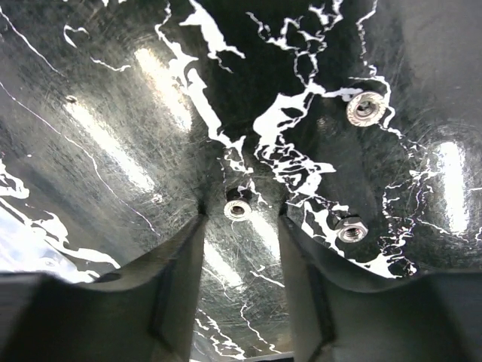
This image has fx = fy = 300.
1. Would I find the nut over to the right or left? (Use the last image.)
right
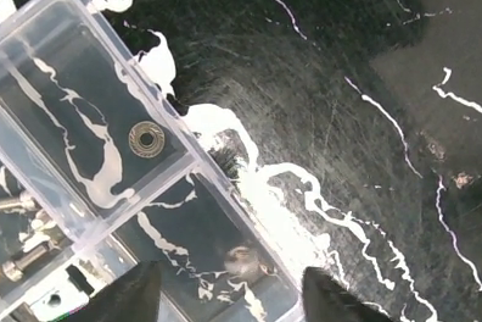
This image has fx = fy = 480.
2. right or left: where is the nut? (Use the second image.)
left
